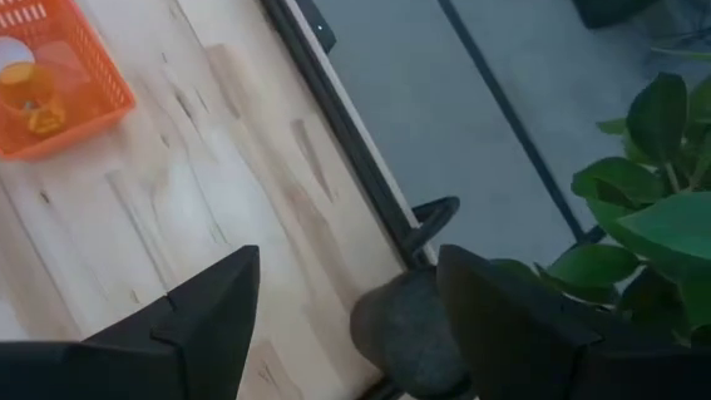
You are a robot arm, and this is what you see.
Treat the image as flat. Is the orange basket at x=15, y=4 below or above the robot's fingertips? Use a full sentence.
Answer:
The orange basket at x=15, y=4 appears above the robot's fingertips in the image.
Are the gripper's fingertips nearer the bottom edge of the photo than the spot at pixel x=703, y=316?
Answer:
No.
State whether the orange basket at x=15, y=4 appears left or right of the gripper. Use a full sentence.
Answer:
To grasp the orange basket at x=15, y=4, the jaws have to slide left.
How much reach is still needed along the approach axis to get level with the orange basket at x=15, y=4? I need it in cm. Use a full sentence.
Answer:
Along the tool axis, the orange basket at x=15, y=4 sits beyond the tool tip by 30.3 cm.
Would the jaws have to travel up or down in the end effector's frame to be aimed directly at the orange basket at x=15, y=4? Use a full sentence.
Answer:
In the gripper's own frame, the vertical direction toward the orange basket at x=15, y=4 is up.
